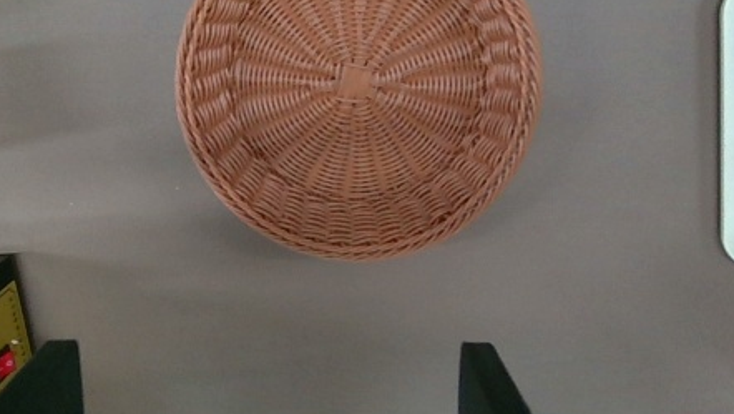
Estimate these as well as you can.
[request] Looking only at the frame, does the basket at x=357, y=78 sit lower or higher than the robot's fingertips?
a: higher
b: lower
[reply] a
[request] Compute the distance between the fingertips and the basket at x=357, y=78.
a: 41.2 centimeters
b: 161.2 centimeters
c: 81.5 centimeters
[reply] a
